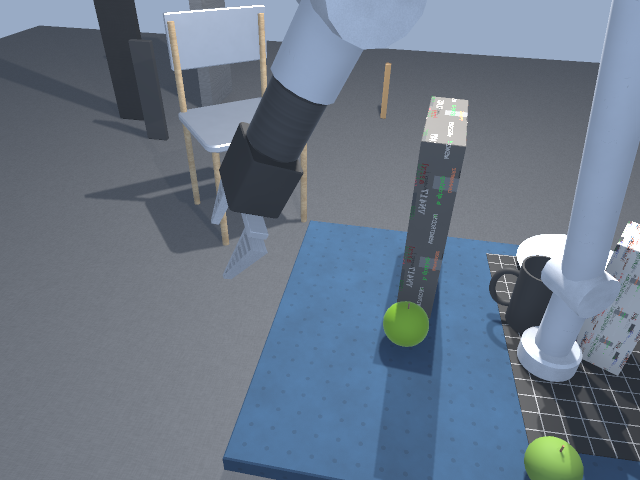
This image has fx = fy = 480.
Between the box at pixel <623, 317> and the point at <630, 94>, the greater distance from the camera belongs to the box at pixel <623, 317>.
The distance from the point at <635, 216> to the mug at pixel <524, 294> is 79.3in.
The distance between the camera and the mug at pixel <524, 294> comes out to 28.6in.
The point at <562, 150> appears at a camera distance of 114.9in.
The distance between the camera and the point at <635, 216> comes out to 91.5in.
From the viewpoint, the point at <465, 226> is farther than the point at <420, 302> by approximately 57.4in.
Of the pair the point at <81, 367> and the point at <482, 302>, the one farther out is the point at <81, 367>.
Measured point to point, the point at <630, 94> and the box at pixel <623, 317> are 13.3in apart.
